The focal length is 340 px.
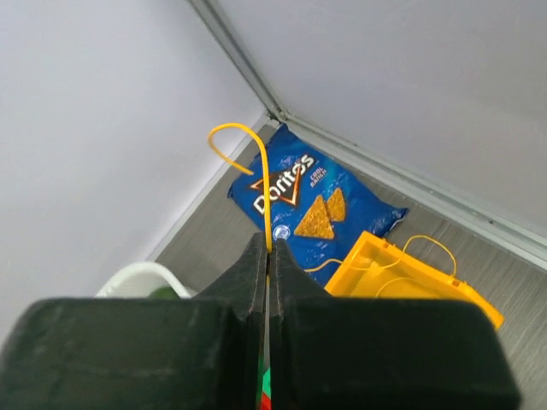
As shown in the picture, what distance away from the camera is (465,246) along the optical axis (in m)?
0.449

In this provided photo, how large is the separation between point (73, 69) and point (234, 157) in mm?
328

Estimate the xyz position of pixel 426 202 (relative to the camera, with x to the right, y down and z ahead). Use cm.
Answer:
(22.8, -0.4, 50.2)

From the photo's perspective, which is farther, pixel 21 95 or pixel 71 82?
pixel 71 82

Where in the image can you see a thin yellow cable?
(266, 181)

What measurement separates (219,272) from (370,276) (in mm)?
270

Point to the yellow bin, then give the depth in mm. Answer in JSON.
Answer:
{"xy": [402, 286], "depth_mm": 459}

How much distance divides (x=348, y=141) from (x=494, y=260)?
323 millimetres

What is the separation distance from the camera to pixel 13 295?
0.563 m

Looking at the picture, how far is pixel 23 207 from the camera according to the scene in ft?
1.665

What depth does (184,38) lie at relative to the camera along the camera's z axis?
543 mm

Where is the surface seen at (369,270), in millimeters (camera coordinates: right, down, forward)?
(138, 96, 486)

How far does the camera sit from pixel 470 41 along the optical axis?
27.1 centimetres

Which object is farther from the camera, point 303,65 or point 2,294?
point 2,294

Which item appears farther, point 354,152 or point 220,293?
point 354,152

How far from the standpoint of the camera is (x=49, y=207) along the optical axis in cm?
53.3

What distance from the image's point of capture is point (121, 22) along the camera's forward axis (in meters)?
0.475

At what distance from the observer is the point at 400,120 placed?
0.447 meters

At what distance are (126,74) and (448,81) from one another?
44.8 centimetres
